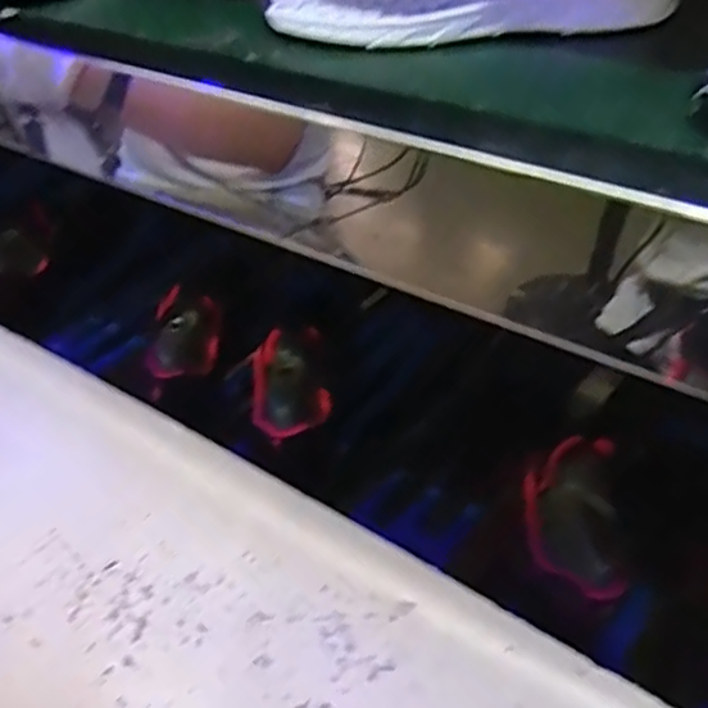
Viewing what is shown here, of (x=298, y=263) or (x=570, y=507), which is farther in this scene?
(x=298, y=263)

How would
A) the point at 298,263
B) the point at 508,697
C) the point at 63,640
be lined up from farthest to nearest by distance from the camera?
the point at 298,263
the point at 63,640
the point at 508,697

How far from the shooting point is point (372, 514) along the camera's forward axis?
0.67m

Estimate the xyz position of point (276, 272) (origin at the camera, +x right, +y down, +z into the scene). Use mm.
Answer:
(-88, -92, 853)

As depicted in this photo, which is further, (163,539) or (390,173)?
(390,173)

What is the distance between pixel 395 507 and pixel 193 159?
58.2 cm

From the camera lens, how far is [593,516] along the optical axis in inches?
20.59

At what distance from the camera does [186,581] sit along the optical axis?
53.8 centimetres

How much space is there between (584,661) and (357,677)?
0.14 metres

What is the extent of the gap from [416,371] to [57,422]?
374mm

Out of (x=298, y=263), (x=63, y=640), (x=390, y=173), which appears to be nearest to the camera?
(x=63, y=640)

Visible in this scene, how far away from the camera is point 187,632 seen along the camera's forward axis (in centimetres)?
50.9

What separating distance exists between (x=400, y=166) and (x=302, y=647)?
0.82 meters

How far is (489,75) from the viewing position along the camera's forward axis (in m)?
0.50

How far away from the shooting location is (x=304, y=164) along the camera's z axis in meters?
1.07

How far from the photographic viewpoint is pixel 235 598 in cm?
52.8

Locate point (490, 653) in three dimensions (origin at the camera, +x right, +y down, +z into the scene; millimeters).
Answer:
(86, 190, 486)

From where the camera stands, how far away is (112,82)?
2.791 ft

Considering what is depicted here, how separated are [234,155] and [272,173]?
0.06m

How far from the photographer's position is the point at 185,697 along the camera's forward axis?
1.554ft

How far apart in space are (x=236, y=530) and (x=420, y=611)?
0.15 m

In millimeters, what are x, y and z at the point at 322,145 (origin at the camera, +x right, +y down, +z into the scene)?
(-45, -296, 1069)
